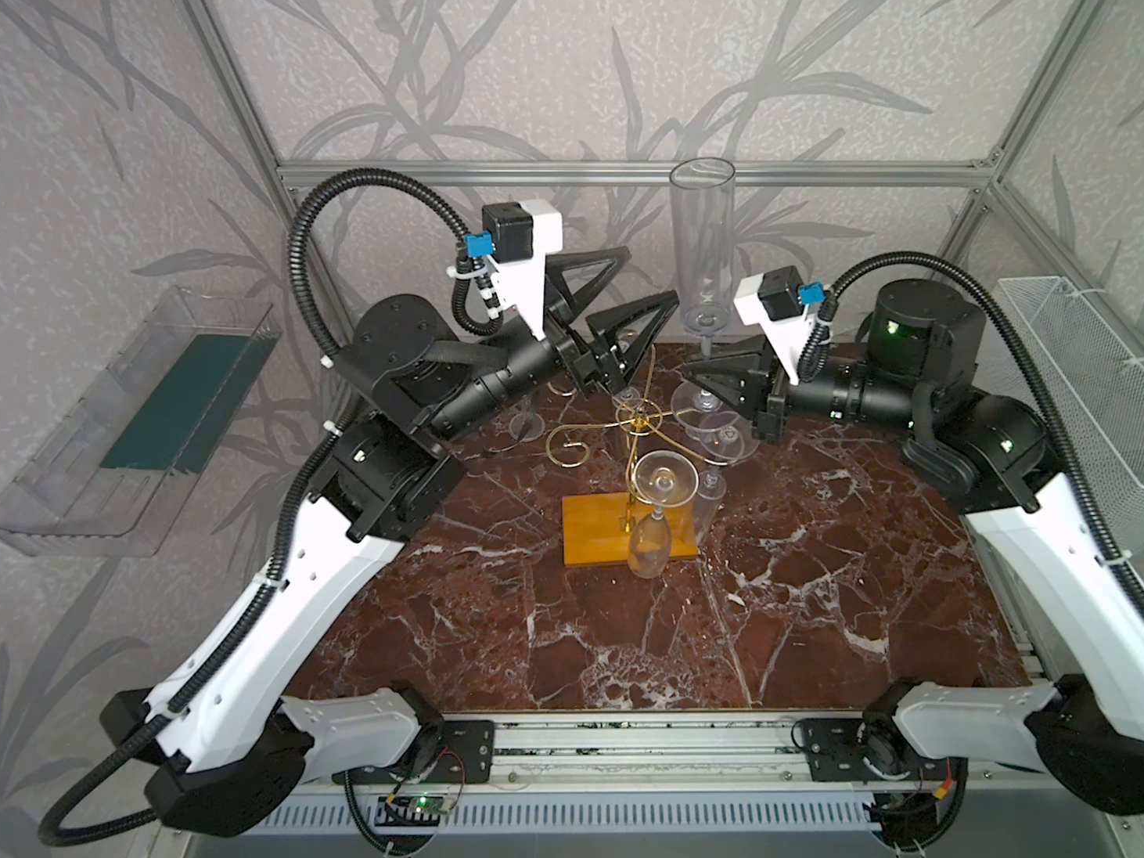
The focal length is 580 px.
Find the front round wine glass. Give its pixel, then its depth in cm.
(662, 479), 63.2 cm
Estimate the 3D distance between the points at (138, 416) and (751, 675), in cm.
86.8
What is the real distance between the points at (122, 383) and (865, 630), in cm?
104.1
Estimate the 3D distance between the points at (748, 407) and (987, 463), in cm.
18.4
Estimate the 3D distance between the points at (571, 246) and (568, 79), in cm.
30.1
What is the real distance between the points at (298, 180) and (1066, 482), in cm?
107.6
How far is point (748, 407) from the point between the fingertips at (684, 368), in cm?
7.1
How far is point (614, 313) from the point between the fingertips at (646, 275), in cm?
7.3
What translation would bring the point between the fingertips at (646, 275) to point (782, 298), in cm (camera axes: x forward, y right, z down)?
-3.5, 9.9, 2.4
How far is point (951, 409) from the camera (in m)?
0.45
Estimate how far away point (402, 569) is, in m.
0.92
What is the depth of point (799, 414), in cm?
49.5
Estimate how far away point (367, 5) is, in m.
0.79
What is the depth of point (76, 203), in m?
0.62
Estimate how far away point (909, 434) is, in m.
0.43
